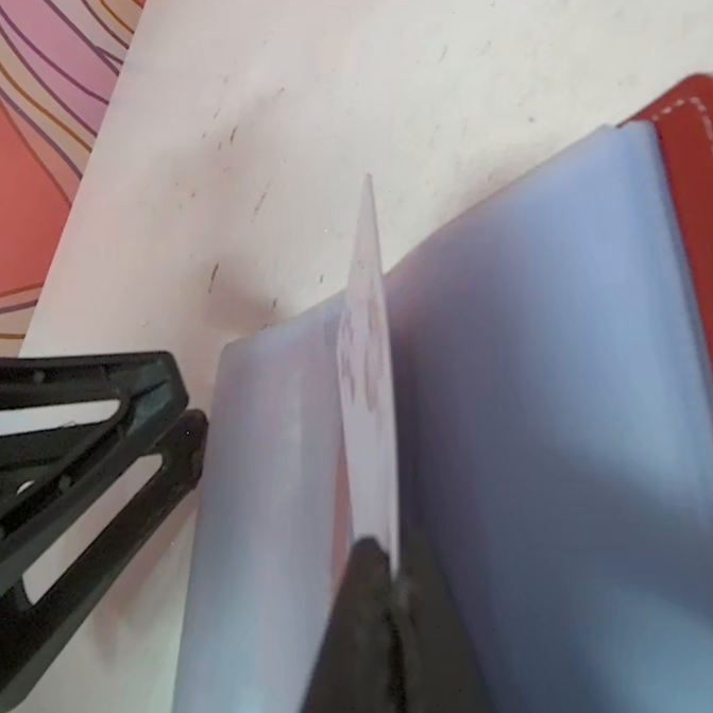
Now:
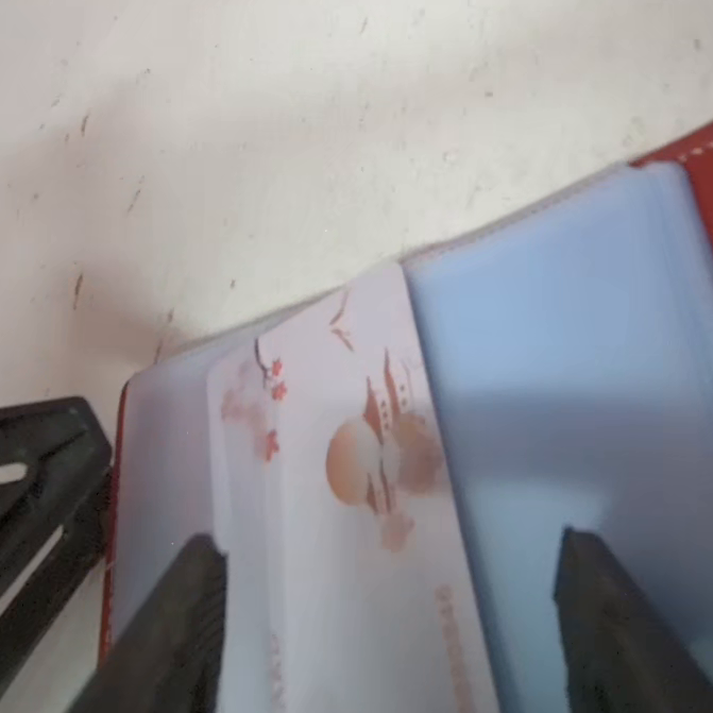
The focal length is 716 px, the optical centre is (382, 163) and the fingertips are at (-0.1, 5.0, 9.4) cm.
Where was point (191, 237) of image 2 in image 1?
[297, 236]
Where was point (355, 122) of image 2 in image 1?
[427, 142]
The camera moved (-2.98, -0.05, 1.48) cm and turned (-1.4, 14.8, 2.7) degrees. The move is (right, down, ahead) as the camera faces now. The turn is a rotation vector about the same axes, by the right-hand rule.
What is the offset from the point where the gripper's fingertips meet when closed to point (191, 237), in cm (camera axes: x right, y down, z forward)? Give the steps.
In image 1: (297, 236)
Lens distortion: small
Without the rotation = (297, 236) rotated by (1.4, -14.8, -2.7) degrees = (103, 231)
Shift in x = 103 - 191 = -88 px
Pixels from centre = 103 - 382 = -279 px
Depth = (focal length × move right - pixels from centre × move ahead) / shift = (716 × (-2.98) - (-279) × 1.48) / (-88) = (-2133.68 - (-412.92)) / (-88) = -1720.76 / (-88) = 19.6 cm
Right of the camera = (x - centre x) × depth / focal length = (191 - 382) × 19.6 / 716 = -5.2 cm
Down from the camera = (y - centre y) × depth / focal length = (237 - 163) × 19.6 / 716 = 2.0 cm
From the fingertips = (right, down, depth) - fingertips = (-5.2, 2.0, 19.6) - (-0.1, 5.0, 9.4) = (-5.1, -3.0, 10.2) cm
Between the fingers? no
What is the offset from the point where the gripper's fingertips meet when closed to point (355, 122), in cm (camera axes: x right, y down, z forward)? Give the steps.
In image 1: (427, 142)
Lens distortion: small
Without the rotation = (427, 142) rotated by (1.4, -14.8, -2.7) degrees = (239, 126)
Shift in x = 239 - 355 = -116 px
Pixels from centre = 239 - 382 = -143 px
Depth = (focal length × move right - pixels from centre × move ahead) / shift = (716 × (-2.98) - (-143) × 1.48) / (-116) = (-2133.68 - (-211.64)) / (-116) = -1922.04 / (-116) = 16.6 cm
Right of the camera = (x - centre x) × depth / focal length = (355 - 382) × 16.6 / 716 = -0.6 cm
Down from the camera = (y - centre y) × depth / focal length = (122 - 163) × 16.6 / 716 = -1.0 cm
From the fingertips = (right, down, depth) - fingertips = (-0.6, -1.0, 16.6) - (-0.1, 5.0, 9.4) = (-0.5, -6.0, 7.2) cm
Between the fingers? no
